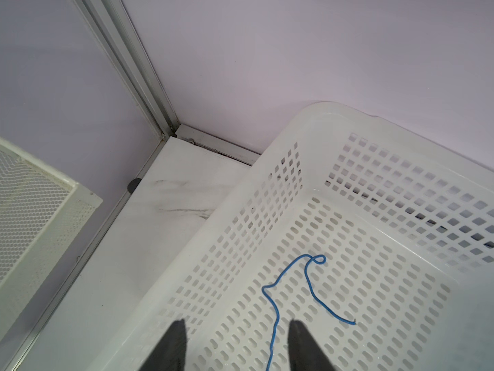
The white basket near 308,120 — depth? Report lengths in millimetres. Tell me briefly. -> 222 mm, roughly.
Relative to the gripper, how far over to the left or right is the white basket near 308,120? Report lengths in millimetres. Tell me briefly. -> Probably 69 mm right.
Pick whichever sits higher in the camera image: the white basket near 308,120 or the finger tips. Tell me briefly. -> In the camera image, the white basket near 308,120 appears higher than the finger tips.
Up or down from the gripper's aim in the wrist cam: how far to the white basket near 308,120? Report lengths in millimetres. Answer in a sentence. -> Moving 54 mm up aligns it.
